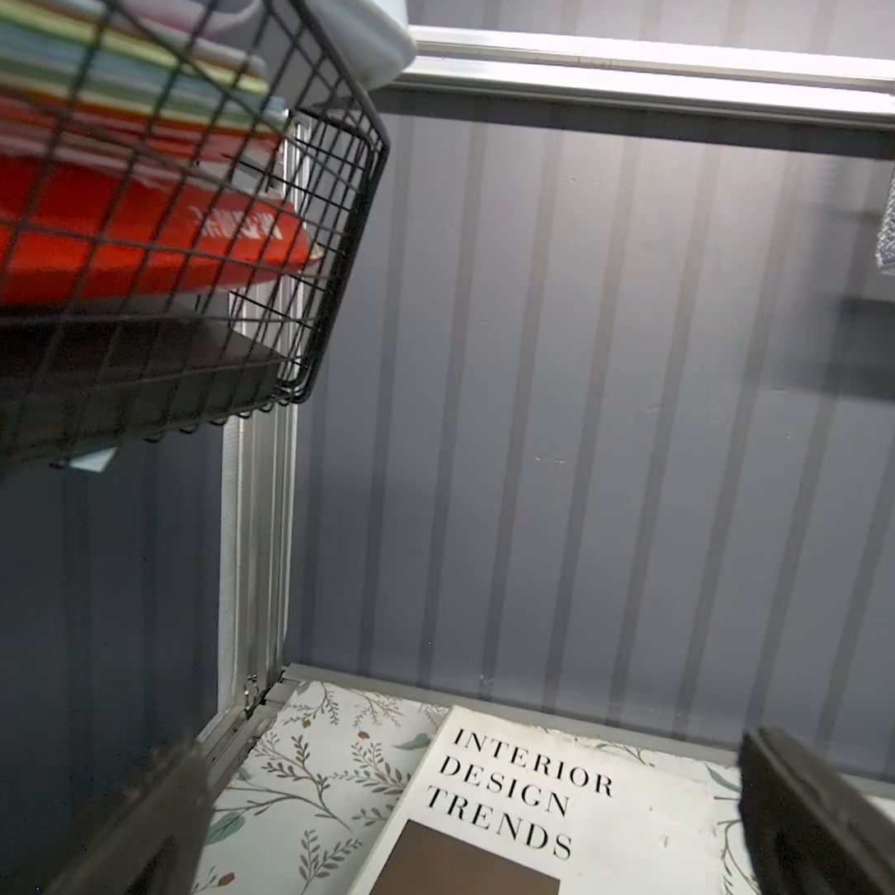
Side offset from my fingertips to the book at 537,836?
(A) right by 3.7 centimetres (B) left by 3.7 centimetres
A
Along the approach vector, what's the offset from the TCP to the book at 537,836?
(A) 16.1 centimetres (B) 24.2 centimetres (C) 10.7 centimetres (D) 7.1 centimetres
C
